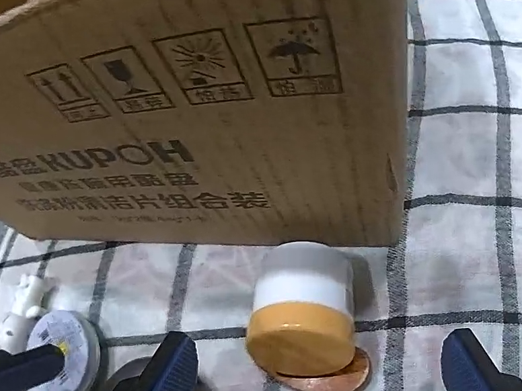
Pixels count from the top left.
Q: Estimate the distance from the camera to the cardboard box at (175, 54). Round it.
A: It's roughly 8 centimetres from the lens.
Q: What gripper opening do I need for the tan round lid at (298, 339)? Round it.
A: Best guess: 4 centimetres.
Q: How much distance separates the camera from the tan round lid at (298, 339)? Round it.
A: Approximately 14 centimetres.
Q: Length of the straight line joining the tan round lid at (298, 339) and the cardboard box at (175, 54)? Round it.
A: Roughly 10 centimetres in a straight line.
